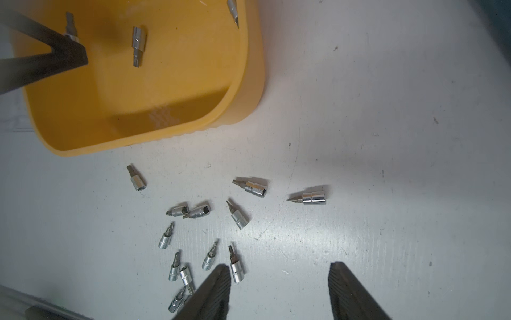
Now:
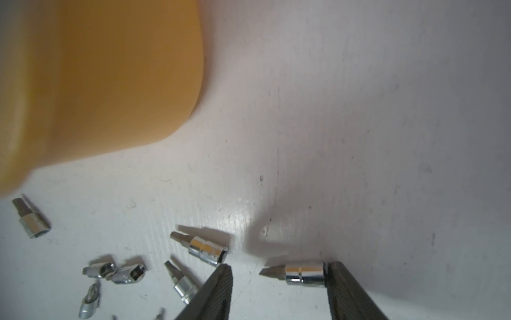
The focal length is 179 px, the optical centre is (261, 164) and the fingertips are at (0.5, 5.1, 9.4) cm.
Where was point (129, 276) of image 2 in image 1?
[202, 210]
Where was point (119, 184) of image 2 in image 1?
[201, 153]
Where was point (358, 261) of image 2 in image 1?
[344, 190]
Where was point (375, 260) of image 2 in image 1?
[353, 189]
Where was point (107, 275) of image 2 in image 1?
[184, 213]
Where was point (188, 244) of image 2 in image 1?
[244, 185]
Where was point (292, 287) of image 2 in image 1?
[306, 208]
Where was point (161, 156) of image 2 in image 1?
[231, 134]
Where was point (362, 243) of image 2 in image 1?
[345, 178]
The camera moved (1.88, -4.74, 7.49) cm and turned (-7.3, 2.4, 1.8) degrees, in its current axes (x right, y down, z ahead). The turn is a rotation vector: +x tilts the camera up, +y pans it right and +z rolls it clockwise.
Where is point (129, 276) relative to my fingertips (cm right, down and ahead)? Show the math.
Same point in image 1: (202, 210)
Lens distortion: small
With the camera's turn undone = (202, 210) rotated by (7.3, -2.4, -1.8) degrees = (196, 189)
Parallax in y = 189 - 276 = -87 px
Pixels from centre = 189 - 164 = 25 px
Depth = (focal length × move down - pixels from centre × move ahead) / parallax = (179 × (-4.74) - 25 × 7.49) / (-87) = (-848.46 - 187.25) / (-87) = -1035.71 / (-87) = 11.9 cm
Right of the camera ≈ -8.8 cm
Down from the camera ≈ 6.9 cm
Offset = (right, down, depth) - fingertips = (-8.8, 6.9, 11.9) - (0.5, 5.1, 9.4) = (-9.3, 1.8, 2.5) cm
Would the fingertips close on that exact spot? no
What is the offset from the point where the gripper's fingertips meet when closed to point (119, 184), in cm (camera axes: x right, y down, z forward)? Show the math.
Same point in image 1: (201, 153)
Lens distortion: small
With the camera's turn undone = (201, 153) rotated by (7.3, -2.4, -1.8) degrees = (191, 132)
Parallax in x = 191 - 119 = 72 px
Pixels from centre = 191 - 261 = -70 px
Depth = (focal length × move right - pixels from centre × move ahead) / parallax = (179 × 1.88 - (-70) × 7.49) / 72 = (336.52 - (-524.3)) / 72 = 860.82 / 72 = 12.0 cm
Right of the camera = (x - centre x) × depth / focal length = (119 - 261) × 12.0 / 179 = -9.5 cm
Down from the camera = (y - centre y) × depth / focal length = (184 - 164) × 12.0 / 179 = 1.3 cm
Offset = (right, down, depth) - fingertips = (-9.5, 1.3, 12.0) - (0.5, 5.1, 9.4) = (-10.0, -3.8, 2.6) cm
Would the fingertips close on that exact spot? no
